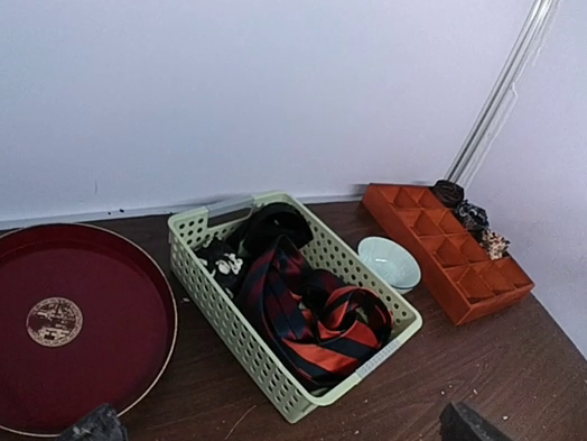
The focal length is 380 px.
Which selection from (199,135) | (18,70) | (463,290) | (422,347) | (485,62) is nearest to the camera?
(18,70)

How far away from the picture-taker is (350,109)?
67.8 centimetres

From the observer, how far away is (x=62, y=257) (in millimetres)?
445

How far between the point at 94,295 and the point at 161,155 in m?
0.241

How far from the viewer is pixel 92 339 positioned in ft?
1.227

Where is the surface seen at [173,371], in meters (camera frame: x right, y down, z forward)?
(-0.135, 0.169, 0.385)

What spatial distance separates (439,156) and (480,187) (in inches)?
5.95

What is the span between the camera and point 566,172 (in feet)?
2.385

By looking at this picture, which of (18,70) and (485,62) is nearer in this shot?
(18,70)

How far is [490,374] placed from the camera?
52.3 cm

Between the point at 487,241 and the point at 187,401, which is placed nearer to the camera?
the point at 187,401

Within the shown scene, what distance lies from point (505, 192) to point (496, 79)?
29.2cm

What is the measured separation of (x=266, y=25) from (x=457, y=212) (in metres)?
0.570

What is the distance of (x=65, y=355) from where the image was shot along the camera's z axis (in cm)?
34.5

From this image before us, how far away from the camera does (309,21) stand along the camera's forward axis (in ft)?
1.724

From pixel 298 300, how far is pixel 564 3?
3.031 ft

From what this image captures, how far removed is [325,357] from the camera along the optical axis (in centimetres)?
37.5

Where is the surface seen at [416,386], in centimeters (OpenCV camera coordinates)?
(17.2, 22.7, 46.8)

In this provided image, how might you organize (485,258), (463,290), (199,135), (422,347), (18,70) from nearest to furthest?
(18,70) < (422,347) < (199,135) < (463,290) < (485,258)

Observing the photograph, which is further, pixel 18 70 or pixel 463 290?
pixel 463 290

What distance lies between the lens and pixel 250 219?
50.8 centimetres

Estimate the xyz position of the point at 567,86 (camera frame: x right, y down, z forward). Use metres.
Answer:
(0.647, -0.320, 0.695)

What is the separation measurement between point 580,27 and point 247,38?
0.778 meters
